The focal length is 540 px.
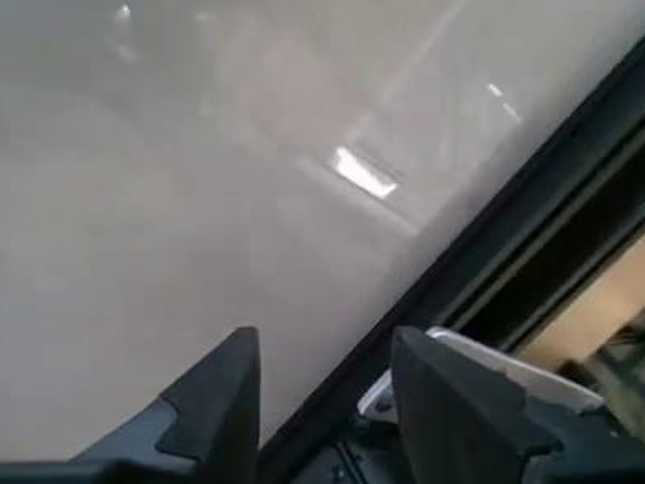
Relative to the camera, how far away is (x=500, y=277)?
0.775 feet

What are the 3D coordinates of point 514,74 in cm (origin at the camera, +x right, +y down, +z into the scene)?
(6.5, -5.7, 18.8)

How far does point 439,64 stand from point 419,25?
16 mm

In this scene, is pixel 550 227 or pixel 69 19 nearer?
pixel 69 19

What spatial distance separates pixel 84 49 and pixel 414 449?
114mm

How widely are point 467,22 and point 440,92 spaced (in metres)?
0.022

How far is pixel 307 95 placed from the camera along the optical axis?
0.521ft

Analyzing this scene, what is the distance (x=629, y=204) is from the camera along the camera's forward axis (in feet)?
0.800

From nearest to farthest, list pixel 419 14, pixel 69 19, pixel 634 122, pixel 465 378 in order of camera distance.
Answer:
pixel 465 378, pixel 69 19, pixel 419 14, pixel 634 122

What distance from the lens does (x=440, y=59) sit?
0.564 feet

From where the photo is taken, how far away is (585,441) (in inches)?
2.51

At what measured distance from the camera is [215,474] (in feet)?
0.195

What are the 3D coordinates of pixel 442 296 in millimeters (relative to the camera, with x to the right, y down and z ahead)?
(50, 23, 229)

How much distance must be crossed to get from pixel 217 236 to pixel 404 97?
0.074 meters

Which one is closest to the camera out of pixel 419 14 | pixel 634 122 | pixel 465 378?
pixel 465 378

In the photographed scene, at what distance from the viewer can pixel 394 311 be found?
23.3 cm

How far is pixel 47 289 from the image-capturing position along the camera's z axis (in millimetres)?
157

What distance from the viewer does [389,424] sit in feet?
0.782

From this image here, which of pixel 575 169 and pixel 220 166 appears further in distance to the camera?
pixel 575 169

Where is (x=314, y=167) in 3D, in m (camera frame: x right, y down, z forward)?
(-0.003, -0.024, 0.175)

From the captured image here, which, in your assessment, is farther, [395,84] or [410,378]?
[395,84]

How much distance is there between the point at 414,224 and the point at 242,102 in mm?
88

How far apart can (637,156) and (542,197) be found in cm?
4.5
